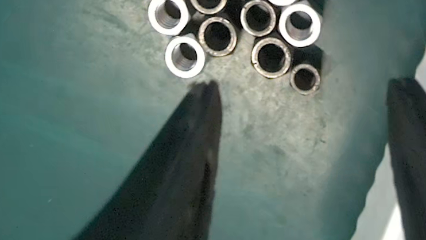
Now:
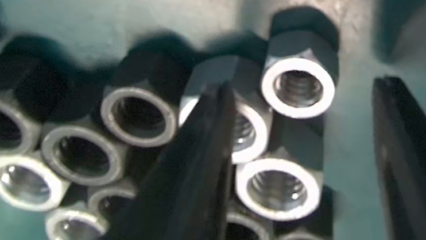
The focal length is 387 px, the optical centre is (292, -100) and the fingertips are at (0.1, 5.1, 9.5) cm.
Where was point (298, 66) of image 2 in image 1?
out of view
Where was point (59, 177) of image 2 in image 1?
[188, 9]
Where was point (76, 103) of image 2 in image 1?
out of view
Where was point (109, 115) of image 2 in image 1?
out of view
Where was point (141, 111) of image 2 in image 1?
out of view
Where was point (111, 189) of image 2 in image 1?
[216, 17]
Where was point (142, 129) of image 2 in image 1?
out of view
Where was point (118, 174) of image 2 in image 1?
[223, 6]
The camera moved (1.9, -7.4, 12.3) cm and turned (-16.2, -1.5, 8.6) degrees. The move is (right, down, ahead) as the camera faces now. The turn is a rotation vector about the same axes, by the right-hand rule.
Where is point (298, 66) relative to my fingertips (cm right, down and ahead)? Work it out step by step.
Match in image 1: out of view, so can't triangulate
Depth: about 9.4 cm
Right of the camera: about 0.1 cm
Down from the camera: about 3.8 cm
From the fingertips = (right, down, depth) - fingertips = (0.1, 3.8, 9.4) - (0.1, 5.1, 9.5) = (0.0, -1.3, -0.1) cm
Would the fingertips close on that exact spot? maybe
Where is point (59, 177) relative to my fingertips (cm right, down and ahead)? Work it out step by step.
Match in image 1: (188, 9)
Lens distortion: small
Corrected for the turn = (188, 9) rotated by (16.2, 1.5, -8.6) degrees = (212, -90)
Shift in y = -90 - 177 = -267 px
Pixels from centre = -90 - (-100) = 10 px
Depth = (focal length * move down - pixels from centre * move ahead) / shift = (387 * (-7.4) - 10 * 12.3) / (-267) = (-2863.8 - 123) / (-267) = -2986.8 / (-267) = 11.2 cm
Right of the camera: about -6.8 cm
Down from the camera: about 7.5 cm
From the fingertips = (right, down, depth) - fingertips = (-6.8, 7.5, 11.2) - (0.1, 5.1, 9.5) = (-6.9, 2.4, 1.7) cm
Would the fingertips close on that exact spot? no
